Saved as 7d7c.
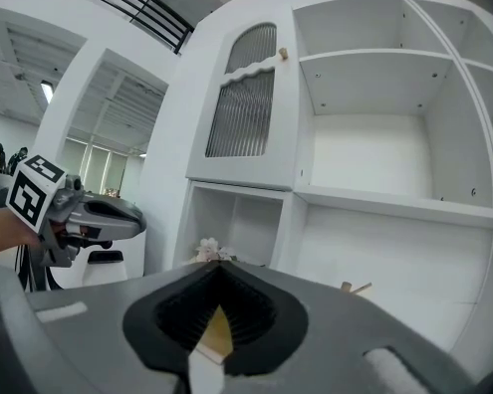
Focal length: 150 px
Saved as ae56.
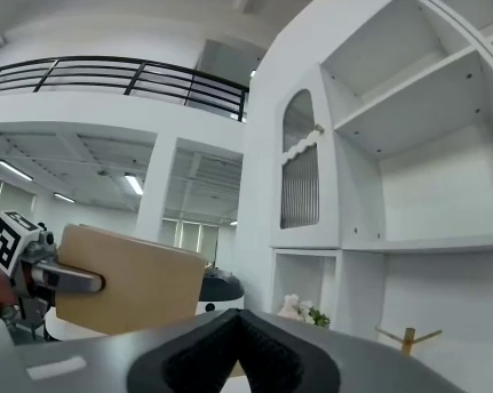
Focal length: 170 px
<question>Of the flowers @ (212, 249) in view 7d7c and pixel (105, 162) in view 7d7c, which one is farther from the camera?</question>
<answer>pixel (105, 162) in view 7d7c</answer>
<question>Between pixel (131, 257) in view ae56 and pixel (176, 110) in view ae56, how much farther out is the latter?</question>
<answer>1577 mm</answer>
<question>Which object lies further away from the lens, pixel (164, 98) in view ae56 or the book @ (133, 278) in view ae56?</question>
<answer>pixel (164, 98) in view ae56</answer>
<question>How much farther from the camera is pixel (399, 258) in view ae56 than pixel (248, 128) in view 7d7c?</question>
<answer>67 mm</answer>
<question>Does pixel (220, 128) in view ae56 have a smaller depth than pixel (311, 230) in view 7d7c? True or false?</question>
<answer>false</answer>
